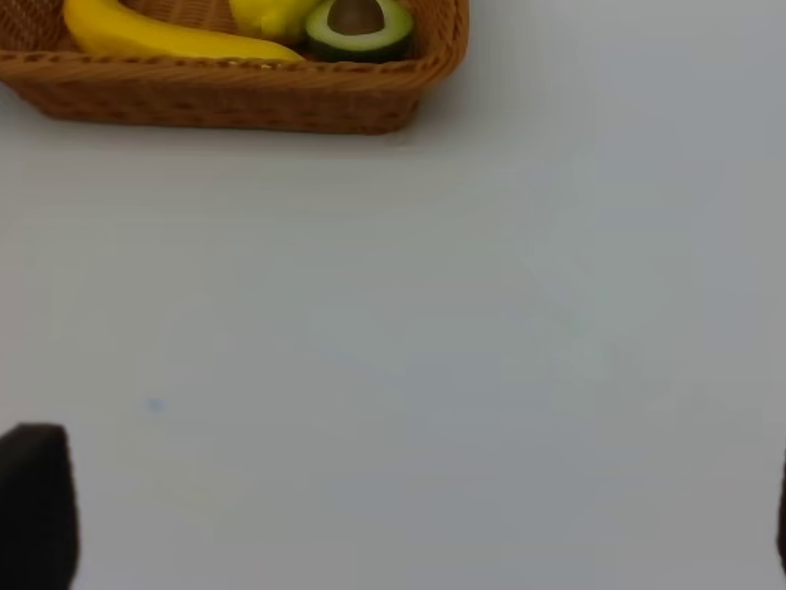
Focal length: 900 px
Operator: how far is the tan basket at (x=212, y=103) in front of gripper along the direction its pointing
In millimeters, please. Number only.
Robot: 414
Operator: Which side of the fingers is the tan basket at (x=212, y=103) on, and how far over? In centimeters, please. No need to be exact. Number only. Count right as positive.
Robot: -11
